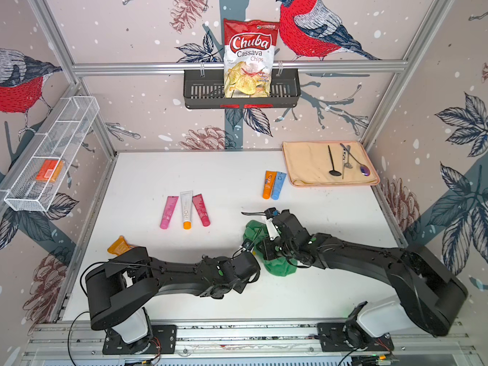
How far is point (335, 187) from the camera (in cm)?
109.9
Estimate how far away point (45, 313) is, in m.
0.819
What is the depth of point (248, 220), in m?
0.995
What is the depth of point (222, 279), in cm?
62.8
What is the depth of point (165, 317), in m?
0.799
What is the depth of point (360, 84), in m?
1.054
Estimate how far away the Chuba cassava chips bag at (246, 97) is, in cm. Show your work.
Edges: (224, 97), (269, 97)
True span: about 15.5 cm
Span in pixels = 269 - 224 = 45 px
Focal length: about 260 px
Distance from the camera = focal length * true span / span in pixels = 260 * 15.5 / 45 = 89.6 cm
